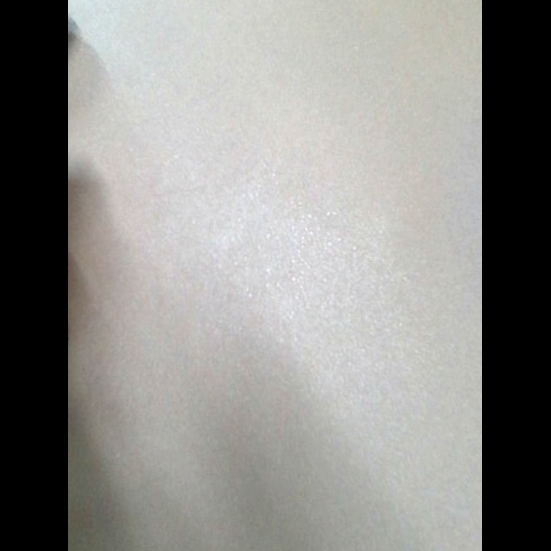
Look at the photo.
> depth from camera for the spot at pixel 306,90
Its depth is about 17.8 cm.
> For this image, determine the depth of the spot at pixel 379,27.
I'd say 18.5 cm.
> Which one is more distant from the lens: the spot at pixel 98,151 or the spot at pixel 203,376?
The spot at pixel 98,151 is further away.
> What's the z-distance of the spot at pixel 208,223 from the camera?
16.3 cm.
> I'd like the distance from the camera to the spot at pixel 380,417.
14.6 cm or so.
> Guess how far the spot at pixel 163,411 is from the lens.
The depth is 14.6 cm.
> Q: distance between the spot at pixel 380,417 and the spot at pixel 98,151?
Around 12.2 cm, point to point.
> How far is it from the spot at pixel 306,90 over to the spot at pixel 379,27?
That's roughly 3.7 cm.
